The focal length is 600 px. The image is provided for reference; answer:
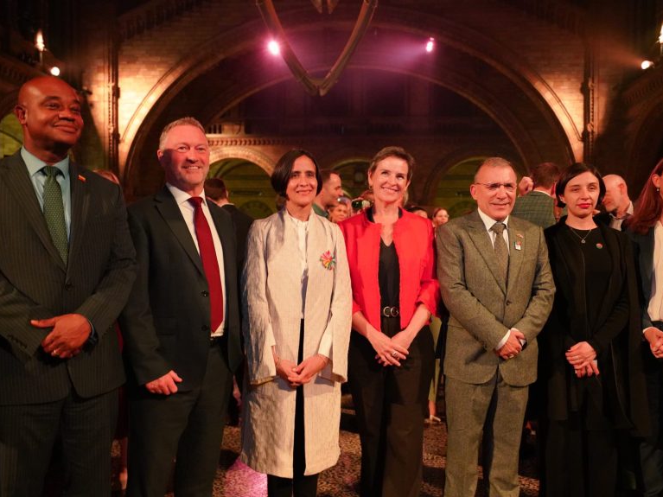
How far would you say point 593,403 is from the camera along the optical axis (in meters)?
2.68

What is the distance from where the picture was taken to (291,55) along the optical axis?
10412 mm

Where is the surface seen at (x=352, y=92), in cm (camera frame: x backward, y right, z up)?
(-1897, 66, 492)

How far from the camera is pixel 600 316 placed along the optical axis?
269 centimetres

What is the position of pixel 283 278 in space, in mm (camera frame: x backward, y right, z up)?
(-2576, -203, -128)

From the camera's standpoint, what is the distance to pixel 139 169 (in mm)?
16088

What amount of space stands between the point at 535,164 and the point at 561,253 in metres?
13.1

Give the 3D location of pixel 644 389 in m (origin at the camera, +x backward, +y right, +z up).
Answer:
(-2.70, 1.44, -0.65)

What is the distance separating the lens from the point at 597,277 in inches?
107

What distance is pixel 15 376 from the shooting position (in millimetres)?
2017

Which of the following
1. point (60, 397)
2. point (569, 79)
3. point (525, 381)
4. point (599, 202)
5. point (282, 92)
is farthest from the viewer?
point (282, 92)

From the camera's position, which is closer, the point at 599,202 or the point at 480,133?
the point at 599,202

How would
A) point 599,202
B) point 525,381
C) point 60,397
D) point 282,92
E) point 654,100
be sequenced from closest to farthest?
point 60,397, point 525,381, point 599,202, point 654,100, point 282,92

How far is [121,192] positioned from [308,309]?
874mm

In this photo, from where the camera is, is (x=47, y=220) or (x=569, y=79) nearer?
(x=47, y=220)

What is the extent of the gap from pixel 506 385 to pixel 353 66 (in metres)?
16.0

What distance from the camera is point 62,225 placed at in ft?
7.06

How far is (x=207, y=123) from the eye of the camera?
17257mm

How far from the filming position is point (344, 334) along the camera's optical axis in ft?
8.50

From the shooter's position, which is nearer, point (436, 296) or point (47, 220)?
point (47, 220)

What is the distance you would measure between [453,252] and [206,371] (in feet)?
3.89

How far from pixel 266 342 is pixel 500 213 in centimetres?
119

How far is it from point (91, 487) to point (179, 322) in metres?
0.63
